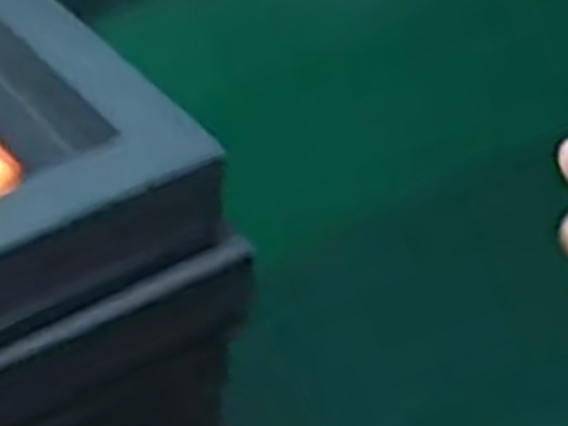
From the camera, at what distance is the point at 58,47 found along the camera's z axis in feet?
1.052

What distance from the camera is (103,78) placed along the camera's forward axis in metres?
0.308

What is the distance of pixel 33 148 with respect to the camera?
12.68 inches

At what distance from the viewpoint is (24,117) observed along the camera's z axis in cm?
33.5

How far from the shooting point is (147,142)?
0.288 meters

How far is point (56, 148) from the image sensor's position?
0.320 meters

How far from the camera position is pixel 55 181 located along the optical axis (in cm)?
28.2

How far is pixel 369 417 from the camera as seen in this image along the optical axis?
179.4cm

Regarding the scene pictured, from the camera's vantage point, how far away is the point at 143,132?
291mm
